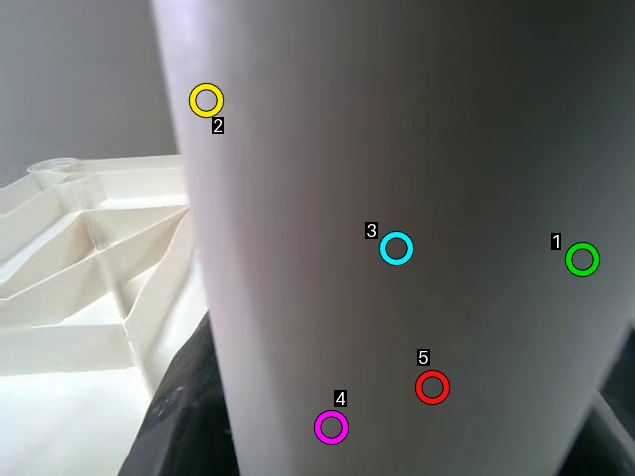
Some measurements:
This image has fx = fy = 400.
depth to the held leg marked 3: 50 millimeters
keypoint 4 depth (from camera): 61 millimeters
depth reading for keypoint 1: 51 millimeters
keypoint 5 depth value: 57 millimeters
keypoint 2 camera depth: 65 millimeters
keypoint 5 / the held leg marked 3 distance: 22 millimeters
